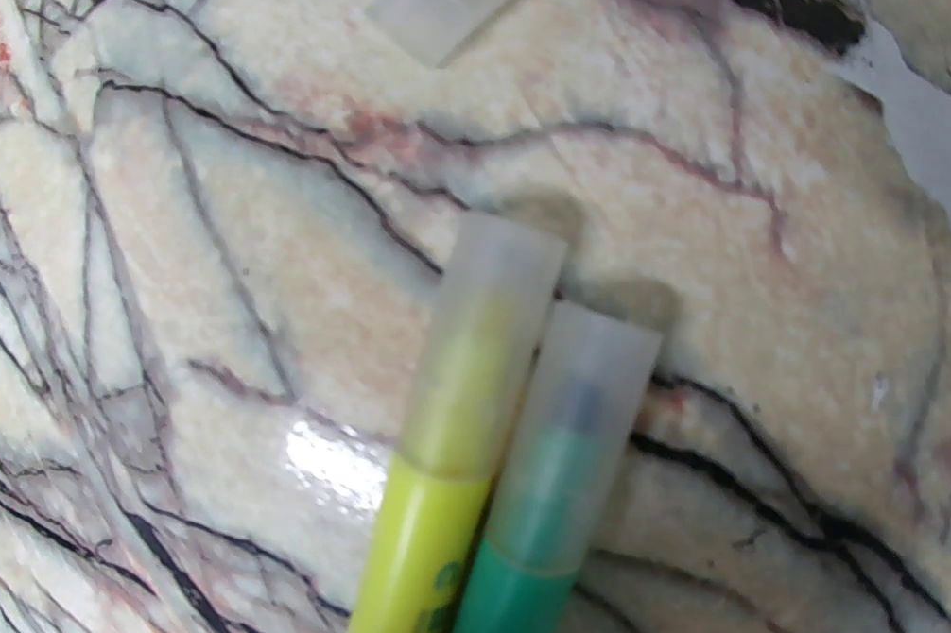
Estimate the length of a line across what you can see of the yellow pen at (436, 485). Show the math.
Real size ≈ 1.4 cm
Edge pixels: (388, 470), (485, 500)
Apparent size = √((485 − 388)² + (500 − 470)²) = 102 px
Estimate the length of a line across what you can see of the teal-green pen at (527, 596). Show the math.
Real size ≈ 1.4 cm
Edge pixels: (468, 577), (562, 608)
Apparent size = √((562 − 468)² + (608 − 577)²) = 99 px
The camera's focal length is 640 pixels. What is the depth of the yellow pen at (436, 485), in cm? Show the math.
Distance from the camera = focal length × real size / apparent size = 640 × 1.4 / 102 = 8.8 cm
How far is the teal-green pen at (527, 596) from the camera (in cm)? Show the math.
Distance from the camera = focal length × real size / apparent size = 640 × 1.4 / 99 = 9.1 cm
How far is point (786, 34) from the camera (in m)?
0.080
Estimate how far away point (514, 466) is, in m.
0.087
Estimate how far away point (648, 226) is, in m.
0.089
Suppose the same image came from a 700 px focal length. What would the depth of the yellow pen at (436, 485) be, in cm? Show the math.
Distance from the camera = focal length × real size / apparent size = 700 × 1.4 / 102 = 9.6 cm
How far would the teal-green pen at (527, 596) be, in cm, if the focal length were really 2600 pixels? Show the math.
Distance from the camera = focal length × real size / apparent size = 2600 × 1.4 / 99 = 36.8 cm
